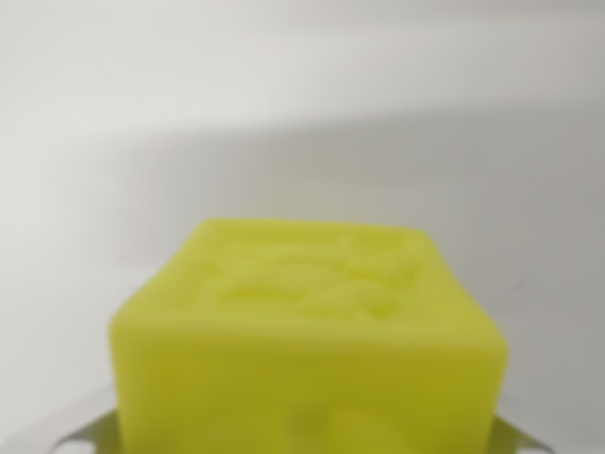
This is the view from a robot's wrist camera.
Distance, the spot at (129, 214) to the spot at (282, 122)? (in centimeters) Straight line: 5.8 centimeters.
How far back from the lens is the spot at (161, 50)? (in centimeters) The camera is 14.2 centimeters from the spot at (161, 50).
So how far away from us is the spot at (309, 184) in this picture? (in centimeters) 15.4 centimeters from the camera.
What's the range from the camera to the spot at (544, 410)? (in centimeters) It's roughly 17.9 centimeters from the lens.
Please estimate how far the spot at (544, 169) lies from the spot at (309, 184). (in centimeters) Somewhere around 7.4 centimeters.
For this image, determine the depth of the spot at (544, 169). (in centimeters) I'd say 15.2 centimeters.
